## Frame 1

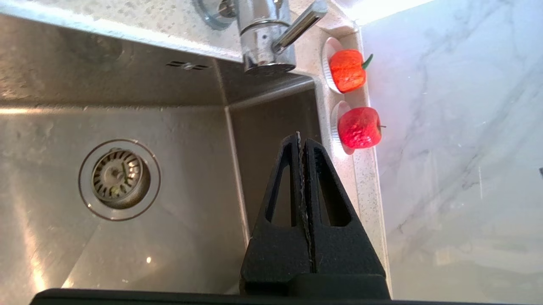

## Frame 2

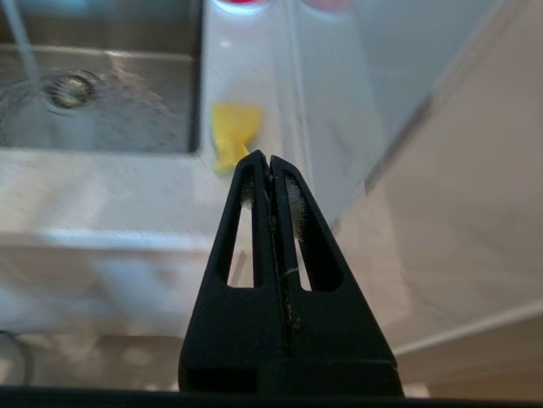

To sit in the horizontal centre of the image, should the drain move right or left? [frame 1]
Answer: right
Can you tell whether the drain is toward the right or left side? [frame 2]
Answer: left
